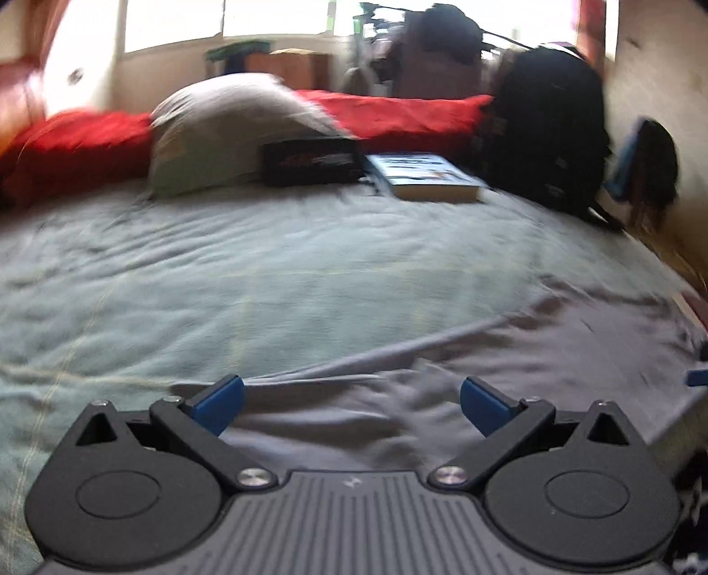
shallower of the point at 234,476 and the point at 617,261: The point at 234,476.
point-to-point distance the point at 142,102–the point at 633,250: 2.793 meters.
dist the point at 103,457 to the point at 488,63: 2.331 meters.
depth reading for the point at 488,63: 1.637 meters.
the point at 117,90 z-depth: 1.681 meters.
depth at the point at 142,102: 1.804 meters.
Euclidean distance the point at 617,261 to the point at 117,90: 2.893 meters.
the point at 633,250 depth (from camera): 0.557 meters.
